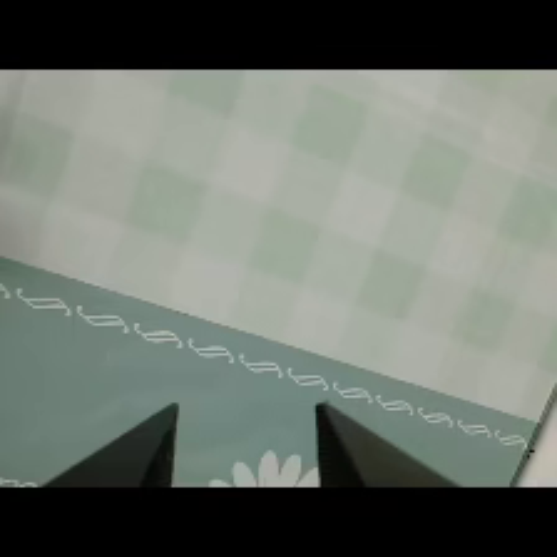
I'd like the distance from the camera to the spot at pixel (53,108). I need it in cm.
31.9 cm
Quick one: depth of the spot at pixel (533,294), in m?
0.400 m
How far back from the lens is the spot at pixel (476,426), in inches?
16.3 in
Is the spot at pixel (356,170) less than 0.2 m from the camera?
no
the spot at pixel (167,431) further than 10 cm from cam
yes
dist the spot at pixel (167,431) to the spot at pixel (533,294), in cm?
32.5 cm
